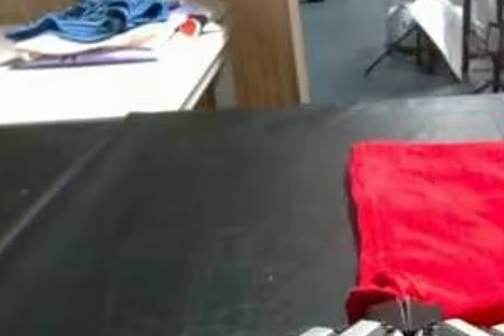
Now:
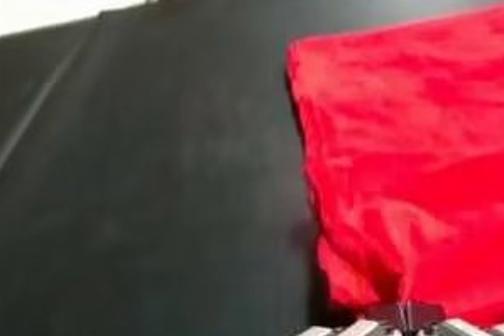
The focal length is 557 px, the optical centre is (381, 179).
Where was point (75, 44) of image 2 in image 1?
[90, 149]
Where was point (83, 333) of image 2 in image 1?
out of view
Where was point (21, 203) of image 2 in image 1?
out of view
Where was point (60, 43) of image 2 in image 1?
[75, 144]
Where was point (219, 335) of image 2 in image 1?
out of view
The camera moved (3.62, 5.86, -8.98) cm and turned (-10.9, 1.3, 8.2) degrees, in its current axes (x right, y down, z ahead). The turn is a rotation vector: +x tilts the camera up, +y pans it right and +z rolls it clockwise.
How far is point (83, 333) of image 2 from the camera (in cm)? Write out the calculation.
Match in image 1: out of view, so can't triangulate
Depth by eye ≈ 26.7 cm
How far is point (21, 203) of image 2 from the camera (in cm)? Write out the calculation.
Match in image 1: out of view, so can't triangulate
Depth by eye ≈ 36.2 cm
